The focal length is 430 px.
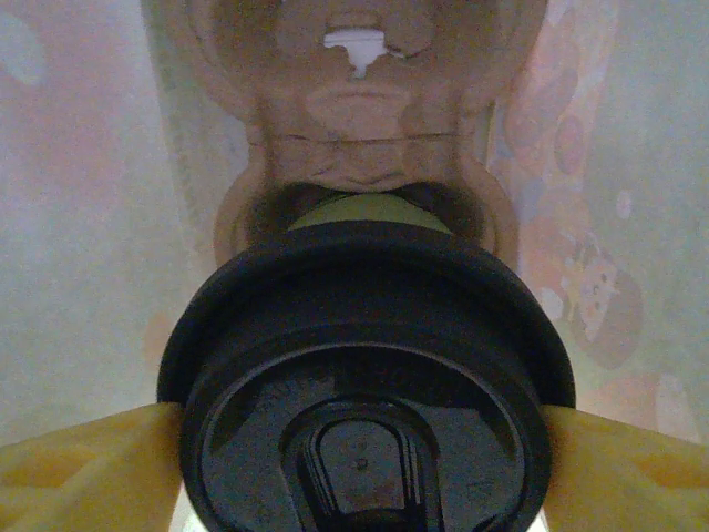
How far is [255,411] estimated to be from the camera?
0.250 ft

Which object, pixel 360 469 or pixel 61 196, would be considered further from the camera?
pixel 61 196

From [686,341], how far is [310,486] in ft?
0.684

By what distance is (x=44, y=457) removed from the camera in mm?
70

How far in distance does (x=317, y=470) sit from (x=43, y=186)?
0.612ft

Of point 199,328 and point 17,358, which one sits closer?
point 199,328

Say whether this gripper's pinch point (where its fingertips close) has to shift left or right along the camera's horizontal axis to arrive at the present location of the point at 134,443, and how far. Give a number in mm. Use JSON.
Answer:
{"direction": "left", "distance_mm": 39}

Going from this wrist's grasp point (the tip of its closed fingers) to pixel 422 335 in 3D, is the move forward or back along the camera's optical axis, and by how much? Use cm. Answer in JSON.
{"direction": "back", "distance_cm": 2.2}

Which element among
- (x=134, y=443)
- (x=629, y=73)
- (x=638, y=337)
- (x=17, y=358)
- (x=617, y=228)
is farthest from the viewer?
(x=17, y=358)

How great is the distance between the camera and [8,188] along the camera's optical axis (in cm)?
19.1

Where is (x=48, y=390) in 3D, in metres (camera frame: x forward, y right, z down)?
(0.236, -0.171, 0.071)

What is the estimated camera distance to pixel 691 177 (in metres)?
0.176

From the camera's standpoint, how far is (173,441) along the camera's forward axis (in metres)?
0.086

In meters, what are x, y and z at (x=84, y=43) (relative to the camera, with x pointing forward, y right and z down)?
(0.165, -0.106, -0.084)

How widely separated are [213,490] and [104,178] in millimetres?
156

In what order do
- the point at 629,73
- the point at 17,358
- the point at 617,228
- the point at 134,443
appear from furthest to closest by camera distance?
the point at 17,358, the point at 617,228, the point at 629,73, the point at 134,443

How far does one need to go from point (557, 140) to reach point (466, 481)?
14.2cm

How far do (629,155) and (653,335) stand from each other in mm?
90

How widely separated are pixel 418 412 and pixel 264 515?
39 millimetres

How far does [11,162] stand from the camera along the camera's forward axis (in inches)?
7.34

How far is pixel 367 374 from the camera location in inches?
2.88

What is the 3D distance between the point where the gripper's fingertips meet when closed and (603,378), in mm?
174

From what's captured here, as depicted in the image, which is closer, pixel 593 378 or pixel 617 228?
pixel 617 228

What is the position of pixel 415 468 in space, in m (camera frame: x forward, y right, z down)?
(0.079, 0.010, 0.038)

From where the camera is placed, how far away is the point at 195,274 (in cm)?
20.2

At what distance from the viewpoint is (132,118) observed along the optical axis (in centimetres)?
17.7

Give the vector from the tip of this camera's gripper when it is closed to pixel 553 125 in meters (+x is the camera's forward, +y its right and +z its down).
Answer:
(0.077, 0.077, -0.089)
